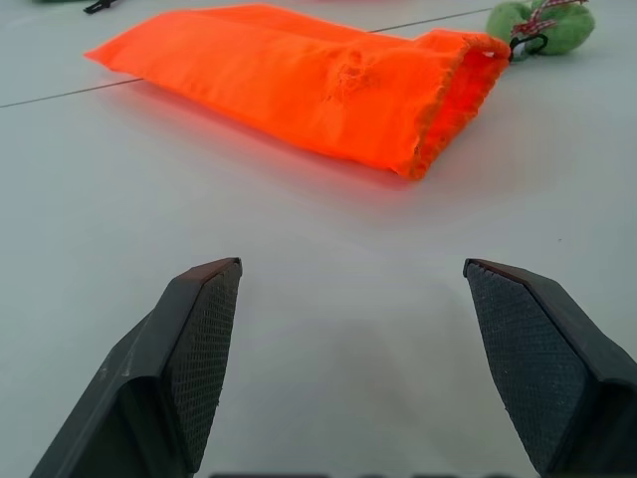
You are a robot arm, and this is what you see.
What's the extra depth of pixel column 305, row 20 beyond the pouch at column 318, row 81?
[A] 7.2cm
[B] 10.2cm
Answer: A
Is the separation between pixel column 216, row 54 and the camera under 50cm?
[A] No
[B] Yes
Answer: B
Compare pixel column 171, row 51 with pixel column 551, row 367: which one is closer to the camera?
[A] pixel column 171, row 51
[B] pixel column 551, row 367
Answer: B
Pixel column 136, row 28 is it farther from camera than pixel column 370, row 108?
[A] Yes
[B] No
Answer: A
Does pixel column 487, row 326 fall at a range of less than 6.6cm from the camera?
[A] Yes
[B] No
Answer: B
Say how far pixel column 171, row 51 is from the pouch at column 318, row 81.
[A] 9.5cm
[B] 16.4cm
[C] 5.5cm
Answer: A
